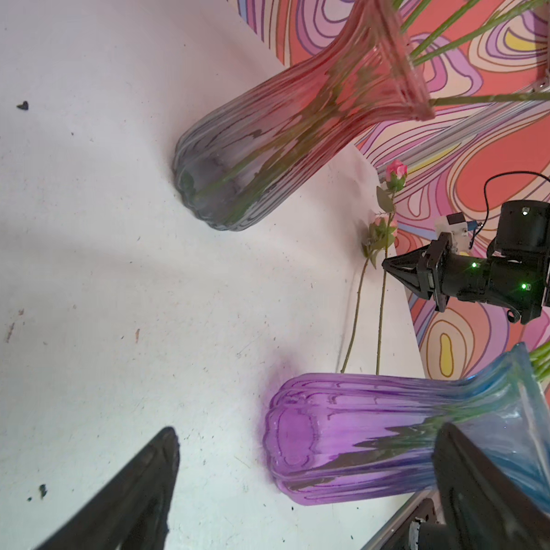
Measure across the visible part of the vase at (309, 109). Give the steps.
Real size ≈ 20.9 cm
Opposite edges: (177, 188), (407, 51)
Apparent size = √((407 - 177)² + (188 - 51)²) = 268 px
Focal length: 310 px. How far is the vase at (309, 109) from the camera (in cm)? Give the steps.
Depth = focal length × real size / apparent size = 310 × 20.9 / 268 = 24.2 cm
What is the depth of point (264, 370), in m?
0.313
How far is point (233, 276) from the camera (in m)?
0.315
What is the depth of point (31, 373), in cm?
17.1
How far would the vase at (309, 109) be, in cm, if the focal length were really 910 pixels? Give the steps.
Depth = focal length × real size / apparent size = 910 × 20.9 / 268 = 71.0 cm
